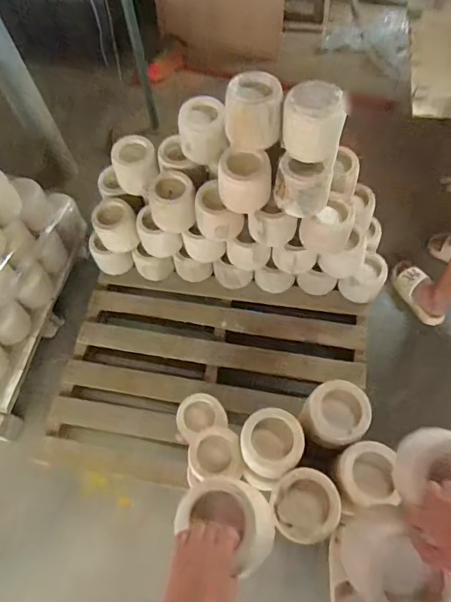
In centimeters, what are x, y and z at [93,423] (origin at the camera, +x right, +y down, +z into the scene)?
(-38.7, 35.8, 126.4)

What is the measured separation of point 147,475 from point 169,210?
74.2 cm

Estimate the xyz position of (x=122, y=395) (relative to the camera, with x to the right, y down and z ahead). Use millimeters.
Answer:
(-320, 293, 1334)

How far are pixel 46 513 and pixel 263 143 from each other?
46.13 inches

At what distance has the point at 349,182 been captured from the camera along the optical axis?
1.140 metres

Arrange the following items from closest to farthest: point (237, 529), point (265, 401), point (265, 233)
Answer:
point (237, 529), point (265, 233), point (265, 401)

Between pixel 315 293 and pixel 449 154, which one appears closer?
pixel 315 293

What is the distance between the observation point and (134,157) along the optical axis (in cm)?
121.4

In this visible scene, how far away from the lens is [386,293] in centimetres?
151.2

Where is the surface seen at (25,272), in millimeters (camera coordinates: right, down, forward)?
(-613, -88, 1320)

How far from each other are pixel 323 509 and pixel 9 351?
1004 millimetres

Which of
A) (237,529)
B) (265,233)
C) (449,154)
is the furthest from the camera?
(449,154)

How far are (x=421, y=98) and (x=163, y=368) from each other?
3.671ft

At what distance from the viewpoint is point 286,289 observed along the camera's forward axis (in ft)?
4.571

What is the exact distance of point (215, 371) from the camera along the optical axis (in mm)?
1350

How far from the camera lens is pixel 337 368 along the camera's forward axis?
1.298m

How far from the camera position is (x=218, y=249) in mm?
1297

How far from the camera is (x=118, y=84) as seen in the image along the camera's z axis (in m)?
1.848

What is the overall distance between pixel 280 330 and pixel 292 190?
1.669 feet

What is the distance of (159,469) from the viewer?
120.3cm

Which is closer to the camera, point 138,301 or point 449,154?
point 138,301

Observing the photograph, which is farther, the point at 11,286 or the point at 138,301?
the point at 138,301

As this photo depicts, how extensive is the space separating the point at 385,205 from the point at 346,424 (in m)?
1.302
